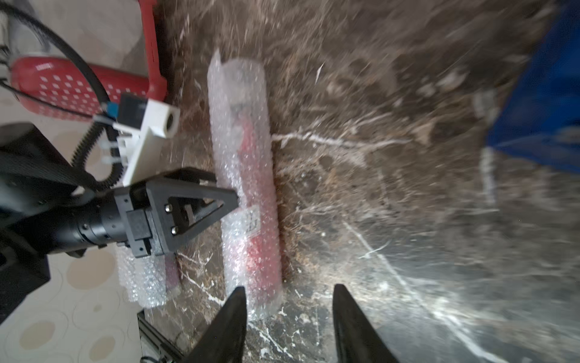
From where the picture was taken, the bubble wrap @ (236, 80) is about 8.1 inches away.
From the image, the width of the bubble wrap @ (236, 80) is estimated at 2.2 inches.
